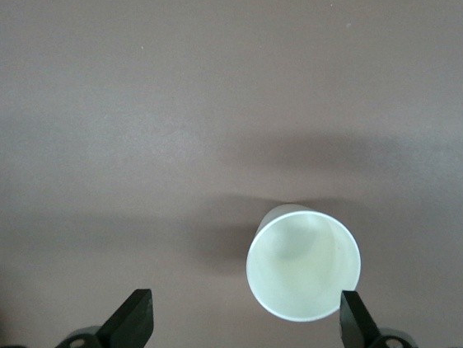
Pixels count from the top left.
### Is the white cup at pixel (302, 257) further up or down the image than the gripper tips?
Up.

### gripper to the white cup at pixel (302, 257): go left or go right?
right

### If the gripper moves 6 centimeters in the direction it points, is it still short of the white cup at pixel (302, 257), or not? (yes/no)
Yes.

